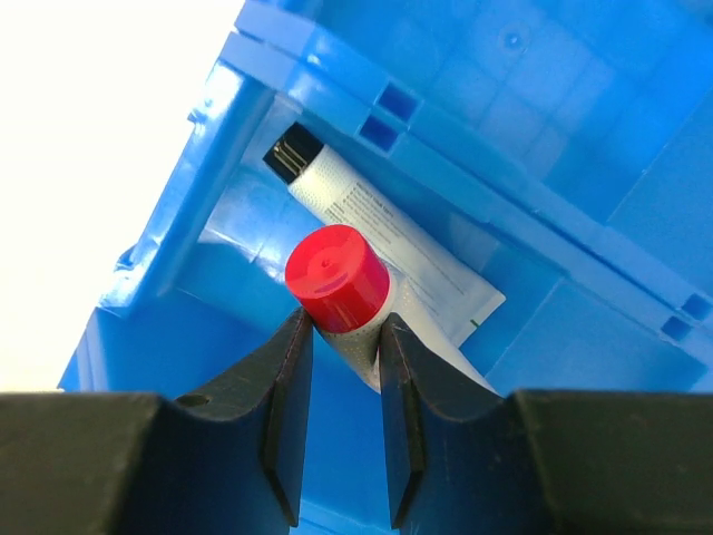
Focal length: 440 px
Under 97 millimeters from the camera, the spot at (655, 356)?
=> no
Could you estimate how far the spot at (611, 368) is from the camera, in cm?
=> 22.3
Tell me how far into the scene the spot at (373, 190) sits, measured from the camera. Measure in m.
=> 0.231
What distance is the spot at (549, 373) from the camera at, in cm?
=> 27.0
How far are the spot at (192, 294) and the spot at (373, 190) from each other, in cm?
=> 12.6
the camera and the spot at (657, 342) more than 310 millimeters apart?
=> no
